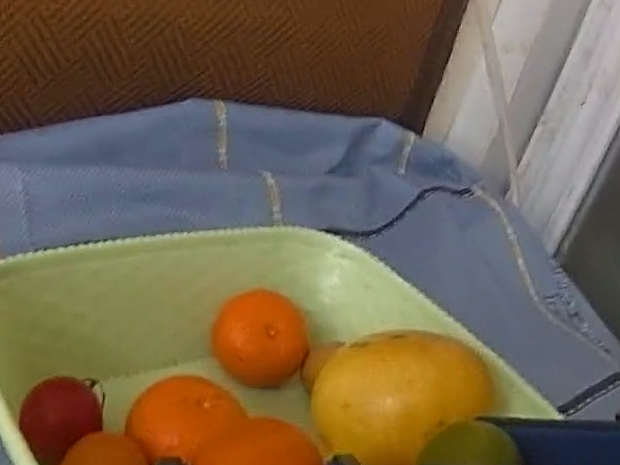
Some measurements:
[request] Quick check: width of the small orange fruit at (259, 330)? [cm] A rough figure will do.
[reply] About 4 cm, judging by the image.
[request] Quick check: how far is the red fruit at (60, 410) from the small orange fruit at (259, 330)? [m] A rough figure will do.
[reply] They're about 0.09 m apart.
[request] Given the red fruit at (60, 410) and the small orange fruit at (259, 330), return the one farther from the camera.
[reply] It would be the small orange fruit.
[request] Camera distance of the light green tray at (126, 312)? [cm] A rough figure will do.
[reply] It's about 27 cm away.
